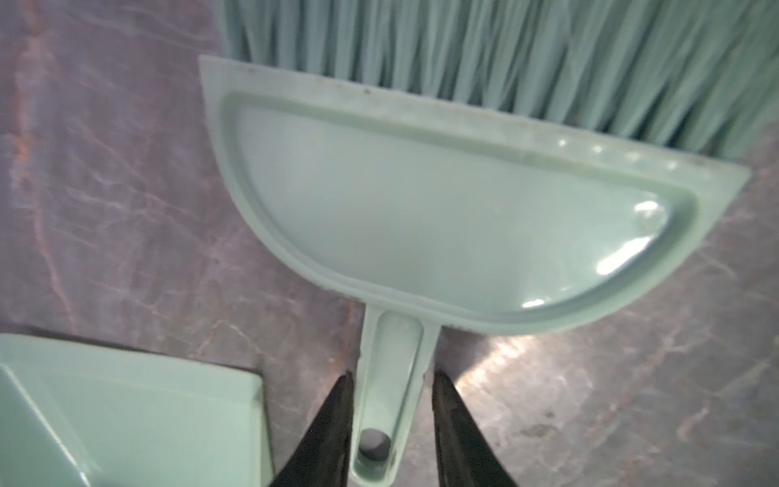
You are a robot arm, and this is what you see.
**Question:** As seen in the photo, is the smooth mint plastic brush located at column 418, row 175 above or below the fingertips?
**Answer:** Above

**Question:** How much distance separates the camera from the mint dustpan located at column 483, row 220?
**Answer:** Roughly 0.070 m

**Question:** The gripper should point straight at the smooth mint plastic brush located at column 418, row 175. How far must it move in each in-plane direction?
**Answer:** Right: 0.007 m, then up: 0.069 m

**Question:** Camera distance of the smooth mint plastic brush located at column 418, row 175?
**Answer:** Roughly 0.069 m

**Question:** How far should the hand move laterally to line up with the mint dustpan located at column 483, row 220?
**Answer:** Right: 0.024 m

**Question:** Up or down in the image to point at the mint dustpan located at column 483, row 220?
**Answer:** Up

